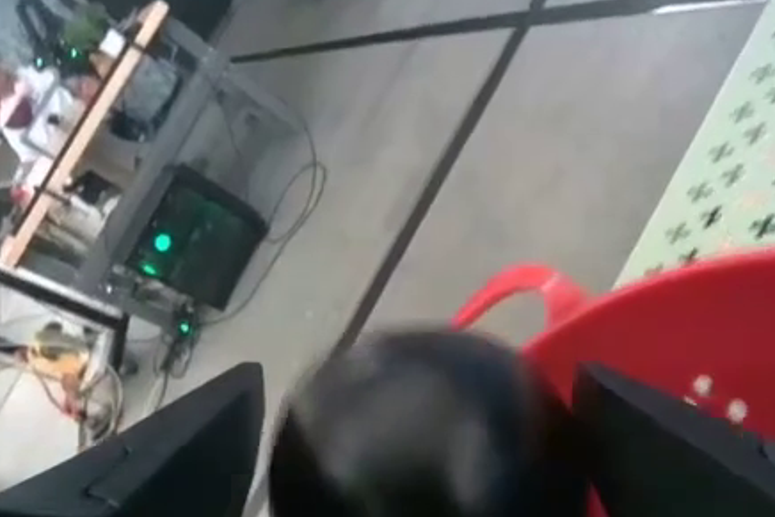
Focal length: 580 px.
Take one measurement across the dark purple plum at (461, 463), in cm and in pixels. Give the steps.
True size ≈ 5.0 cm
Endpoints: (271, 463), (582, 463)
Apparent size = 582 - 271 = 311 px
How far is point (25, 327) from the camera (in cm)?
331.1
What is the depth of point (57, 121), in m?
2.784
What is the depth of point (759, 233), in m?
0.173
